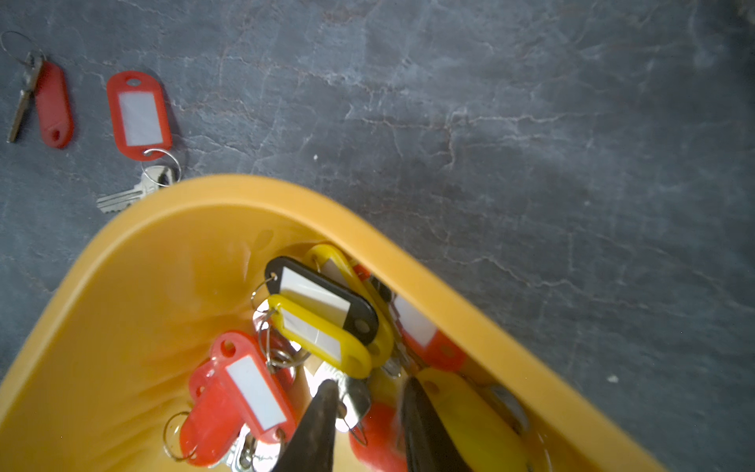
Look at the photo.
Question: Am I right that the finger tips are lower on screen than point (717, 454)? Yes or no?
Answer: No.

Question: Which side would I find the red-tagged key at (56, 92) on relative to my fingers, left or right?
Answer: Left.

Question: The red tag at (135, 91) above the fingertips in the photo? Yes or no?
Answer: Yes.

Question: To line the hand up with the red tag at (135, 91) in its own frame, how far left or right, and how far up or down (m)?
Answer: 0.119 meters left; 0.089 meters up.

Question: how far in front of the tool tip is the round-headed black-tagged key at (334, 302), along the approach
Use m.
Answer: ~0.011 meters.

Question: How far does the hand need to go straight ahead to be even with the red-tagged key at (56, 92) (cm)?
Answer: ~10.6 centimeters.

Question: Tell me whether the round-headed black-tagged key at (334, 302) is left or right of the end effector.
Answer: Left.

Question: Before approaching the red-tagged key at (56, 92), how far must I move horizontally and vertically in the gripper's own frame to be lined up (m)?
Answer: 0.182 meters left; 0.088 meters up.

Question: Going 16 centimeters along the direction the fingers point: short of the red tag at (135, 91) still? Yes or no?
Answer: No.

